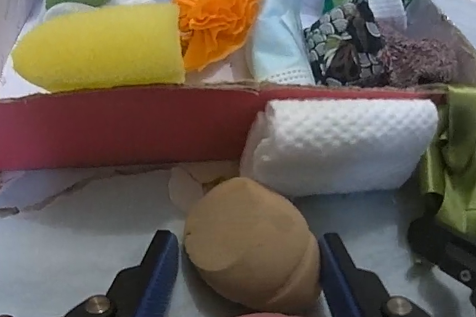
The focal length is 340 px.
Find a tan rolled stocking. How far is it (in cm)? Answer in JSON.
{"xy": [251, 251], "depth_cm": 9.6}
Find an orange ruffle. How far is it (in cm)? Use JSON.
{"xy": [218, 19], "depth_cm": 13.2}
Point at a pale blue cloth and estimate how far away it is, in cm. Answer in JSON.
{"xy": [276, 36], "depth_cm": 13.6}
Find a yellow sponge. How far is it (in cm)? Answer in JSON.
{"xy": [102, 49], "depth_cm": 9.4}
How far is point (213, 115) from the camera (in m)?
0.12
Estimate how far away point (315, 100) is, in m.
0.11
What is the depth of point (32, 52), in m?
0.09
